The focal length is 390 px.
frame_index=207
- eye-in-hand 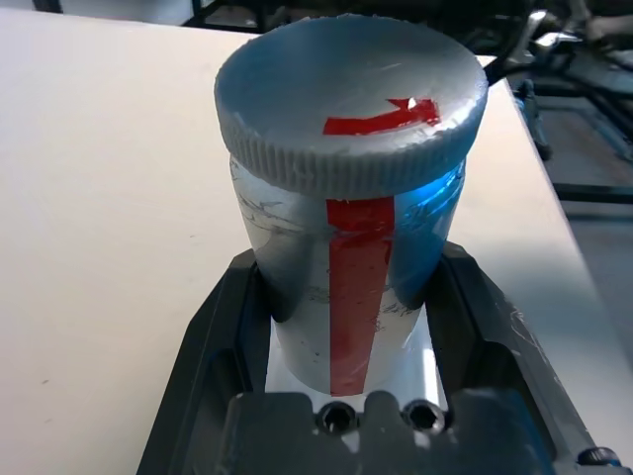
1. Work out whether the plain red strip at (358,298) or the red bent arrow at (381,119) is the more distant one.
the plain red strip
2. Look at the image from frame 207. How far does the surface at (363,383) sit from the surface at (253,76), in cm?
9.4 cm
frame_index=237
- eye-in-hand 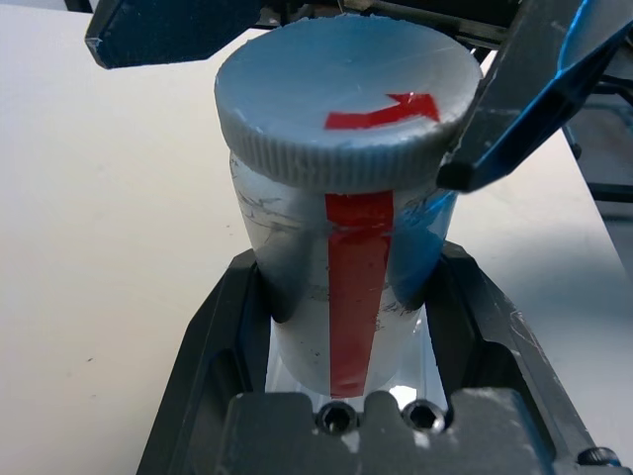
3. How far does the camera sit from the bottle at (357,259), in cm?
7.9 cm
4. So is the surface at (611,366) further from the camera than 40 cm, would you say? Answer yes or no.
no
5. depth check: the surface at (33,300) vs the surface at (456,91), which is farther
the surface at (33,300)
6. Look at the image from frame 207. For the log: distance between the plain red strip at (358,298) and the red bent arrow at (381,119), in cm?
4.2 cm
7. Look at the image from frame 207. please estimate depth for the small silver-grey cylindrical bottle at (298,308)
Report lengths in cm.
9.7 cm
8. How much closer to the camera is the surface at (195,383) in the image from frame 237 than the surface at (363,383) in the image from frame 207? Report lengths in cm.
5.0 cm
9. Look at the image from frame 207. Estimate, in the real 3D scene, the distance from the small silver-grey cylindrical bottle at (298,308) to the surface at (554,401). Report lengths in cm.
5.6 cm
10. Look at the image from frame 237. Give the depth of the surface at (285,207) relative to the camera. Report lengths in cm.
7.3 cm
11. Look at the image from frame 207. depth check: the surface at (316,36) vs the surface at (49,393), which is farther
the surface at (49,393)
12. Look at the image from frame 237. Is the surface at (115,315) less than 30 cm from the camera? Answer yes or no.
yes
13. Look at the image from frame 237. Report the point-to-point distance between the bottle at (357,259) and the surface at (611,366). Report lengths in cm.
23.7 cm
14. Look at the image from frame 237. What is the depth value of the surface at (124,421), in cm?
19.3 cm
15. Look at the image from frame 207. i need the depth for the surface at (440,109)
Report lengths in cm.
6.5 cm
